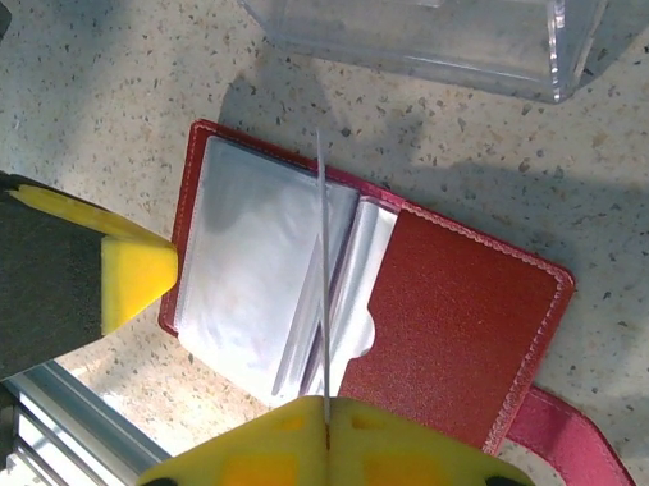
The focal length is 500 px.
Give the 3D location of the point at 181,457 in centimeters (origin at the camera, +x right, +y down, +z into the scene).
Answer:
(-2.0, 3.0, 6.9)

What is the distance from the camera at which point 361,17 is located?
0.17 m

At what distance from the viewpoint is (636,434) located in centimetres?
14.5

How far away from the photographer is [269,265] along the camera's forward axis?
0.631 feet

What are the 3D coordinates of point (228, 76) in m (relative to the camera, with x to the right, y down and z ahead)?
(-0.040, -0.069, 0.205)

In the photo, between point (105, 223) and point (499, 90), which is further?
point (105, 223)

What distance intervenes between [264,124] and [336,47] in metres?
0.04

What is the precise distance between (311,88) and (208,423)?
16.7cm

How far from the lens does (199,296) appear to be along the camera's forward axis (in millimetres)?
216

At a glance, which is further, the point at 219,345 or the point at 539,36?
the point at 219,345

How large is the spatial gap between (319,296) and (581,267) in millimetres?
87

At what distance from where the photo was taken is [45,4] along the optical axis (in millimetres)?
266

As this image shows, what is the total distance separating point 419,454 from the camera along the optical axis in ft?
0.23

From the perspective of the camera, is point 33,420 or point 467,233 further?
point 33,420

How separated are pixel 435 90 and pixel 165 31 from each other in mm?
130

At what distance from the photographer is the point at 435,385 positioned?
16.7 cm

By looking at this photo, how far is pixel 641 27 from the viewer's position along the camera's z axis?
0.421 ft

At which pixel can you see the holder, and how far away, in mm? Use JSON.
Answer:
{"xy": [455, 308], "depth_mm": 159}
